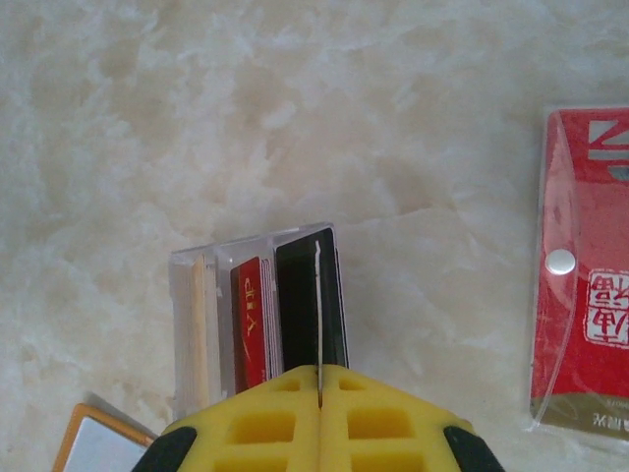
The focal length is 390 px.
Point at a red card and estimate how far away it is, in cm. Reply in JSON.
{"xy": [580, 381], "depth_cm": 18.4}
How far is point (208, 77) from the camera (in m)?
0.280
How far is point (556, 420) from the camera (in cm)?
18.7
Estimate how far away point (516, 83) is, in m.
0.219
